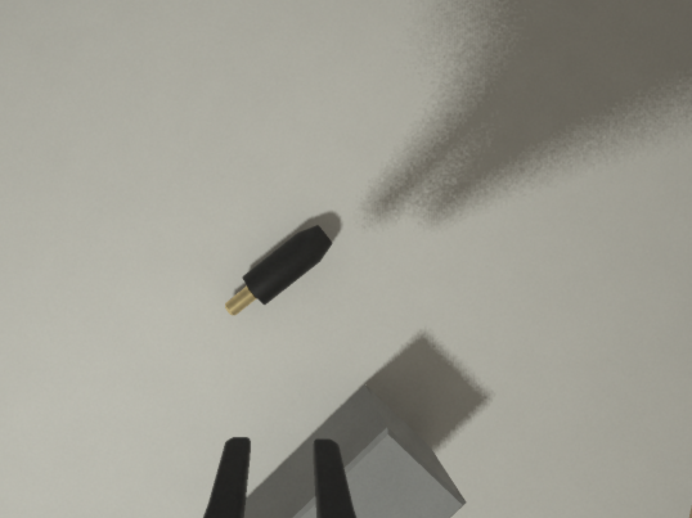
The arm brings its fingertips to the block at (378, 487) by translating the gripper 2.8 cm right, 4.0 cm down and 3.6 cm forward.
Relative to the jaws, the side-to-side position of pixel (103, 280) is 6.3 cm left.
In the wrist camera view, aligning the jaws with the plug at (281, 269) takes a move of 0.1 cm left and 1.5 cm up.
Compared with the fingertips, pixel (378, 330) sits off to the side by 3.3 cm right.
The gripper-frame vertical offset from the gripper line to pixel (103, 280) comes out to 0.8 cm up.
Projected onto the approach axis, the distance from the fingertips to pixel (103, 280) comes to 8.0 cm.
